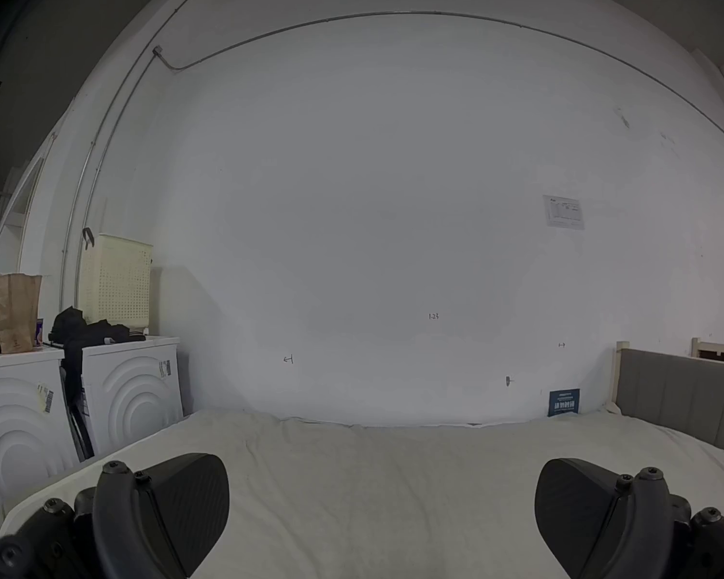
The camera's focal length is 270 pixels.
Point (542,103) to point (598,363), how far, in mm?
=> 1466 millimeters
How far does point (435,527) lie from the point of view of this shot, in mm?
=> 405 millimeters
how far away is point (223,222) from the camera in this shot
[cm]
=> 133.3 centimeters
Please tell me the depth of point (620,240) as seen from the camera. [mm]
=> 998 millimeters
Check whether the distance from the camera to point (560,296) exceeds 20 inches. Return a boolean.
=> True
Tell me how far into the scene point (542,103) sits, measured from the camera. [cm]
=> 113.2 centimeters
